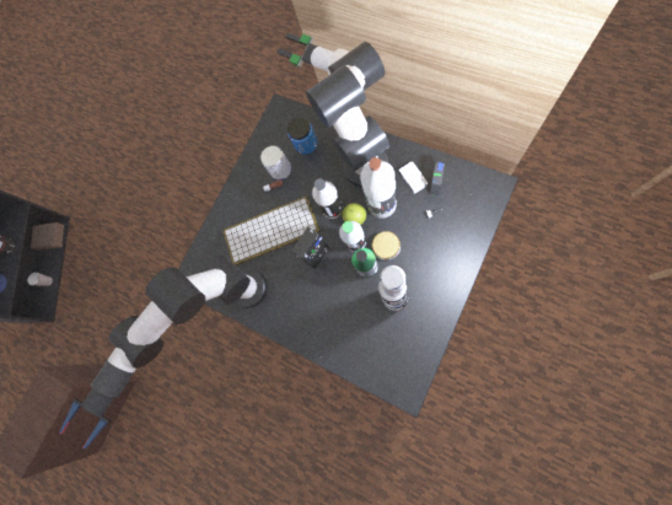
> Where along the depth axis is the jar at (302, 135), counting from the camera, in feet?
It's 4.2ft away.
> Which one's further back, the bottle at (327, 198) or the can at (393, 280)?
The bottle, I'd say.
> Distance between the jar at (302, 135) and the can at (393, 280) please
I need it in feet.
Around 2.0ft, point to point.
